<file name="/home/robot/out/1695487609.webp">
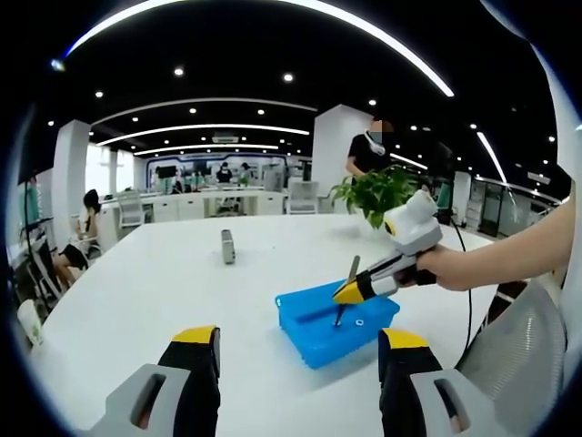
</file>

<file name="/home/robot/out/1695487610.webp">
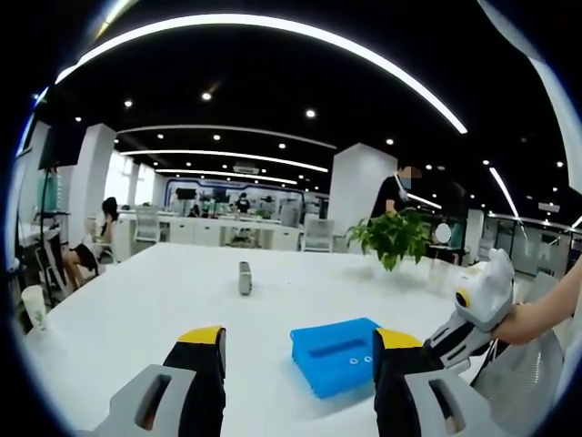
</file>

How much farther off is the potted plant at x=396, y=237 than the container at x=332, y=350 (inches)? about 14.7 in
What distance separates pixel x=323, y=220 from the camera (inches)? about 128.6 in
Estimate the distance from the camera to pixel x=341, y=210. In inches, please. about 141.8 in
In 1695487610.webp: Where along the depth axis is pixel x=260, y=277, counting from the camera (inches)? about 26.7 in
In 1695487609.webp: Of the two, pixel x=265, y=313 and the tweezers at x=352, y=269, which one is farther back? pixel x=265, y=313
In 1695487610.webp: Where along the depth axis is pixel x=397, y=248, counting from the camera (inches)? about 27.9 in
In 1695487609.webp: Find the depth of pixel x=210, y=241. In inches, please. about 25.7 in
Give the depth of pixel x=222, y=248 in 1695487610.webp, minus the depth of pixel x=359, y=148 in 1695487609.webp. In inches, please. -22.9 in
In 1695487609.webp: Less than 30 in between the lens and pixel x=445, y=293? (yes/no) yes
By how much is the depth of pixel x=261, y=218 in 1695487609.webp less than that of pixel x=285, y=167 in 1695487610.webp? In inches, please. 168.0 in
